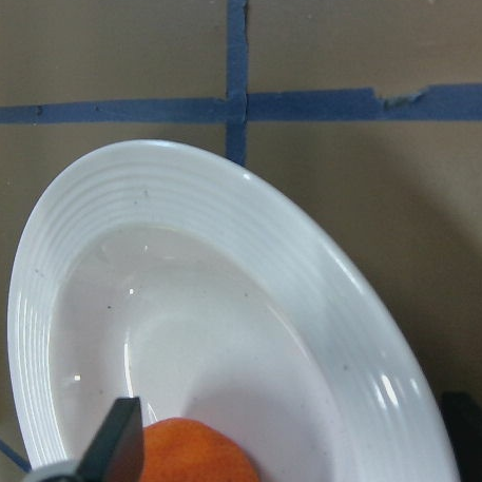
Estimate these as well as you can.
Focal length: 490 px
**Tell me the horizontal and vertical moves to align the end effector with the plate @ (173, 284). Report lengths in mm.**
44 mm to the left and 30 mm up.

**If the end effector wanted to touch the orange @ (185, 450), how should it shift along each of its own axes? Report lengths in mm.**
36 mm to the left, 25 mm down and 16 mm forward.

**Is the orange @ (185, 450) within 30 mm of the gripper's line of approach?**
No.

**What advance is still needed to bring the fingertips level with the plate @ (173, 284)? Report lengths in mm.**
Approximately 44 mm.

